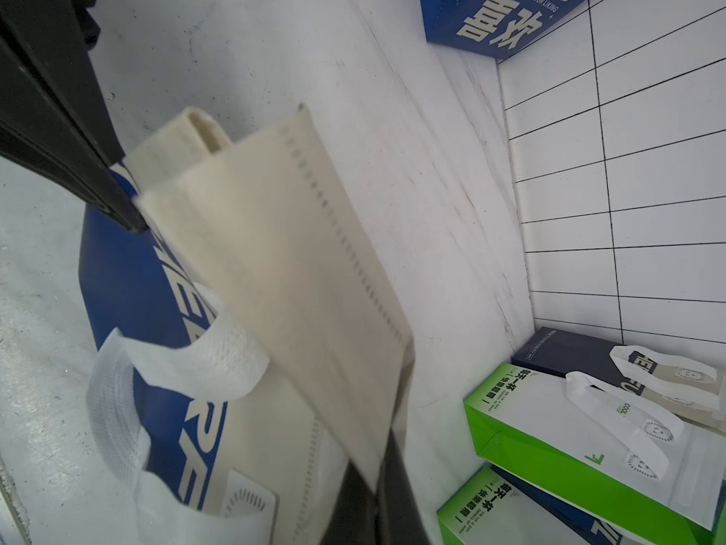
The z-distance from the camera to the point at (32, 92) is 10 cm.
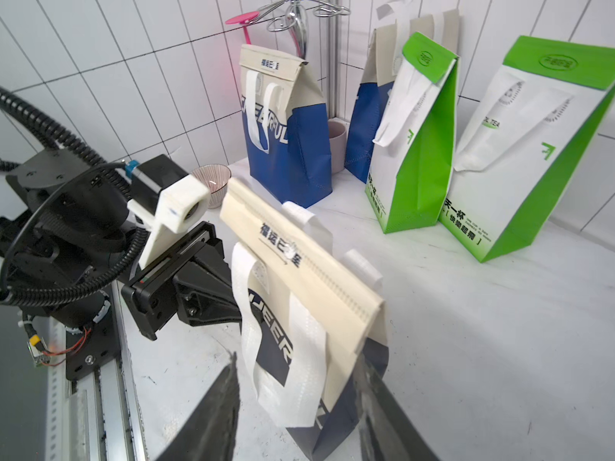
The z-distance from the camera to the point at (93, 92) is 52 cm.
